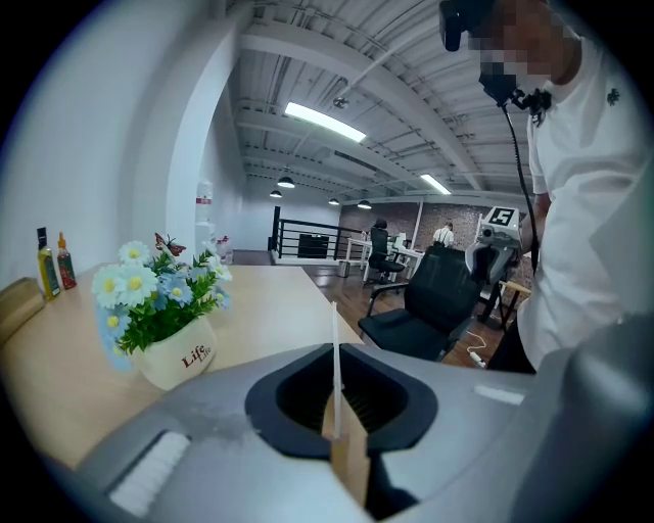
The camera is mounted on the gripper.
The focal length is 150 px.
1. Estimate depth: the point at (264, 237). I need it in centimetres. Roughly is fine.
~431 cm
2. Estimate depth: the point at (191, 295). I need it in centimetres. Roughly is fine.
~13 cm
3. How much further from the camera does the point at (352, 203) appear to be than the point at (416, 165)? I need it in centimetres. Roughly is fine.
~204 cm
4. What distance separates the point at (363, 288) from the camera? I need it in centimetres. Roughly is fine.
~245 cm
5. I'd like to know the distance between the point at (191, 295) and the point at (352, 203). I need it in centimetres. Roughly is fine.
~525 cm
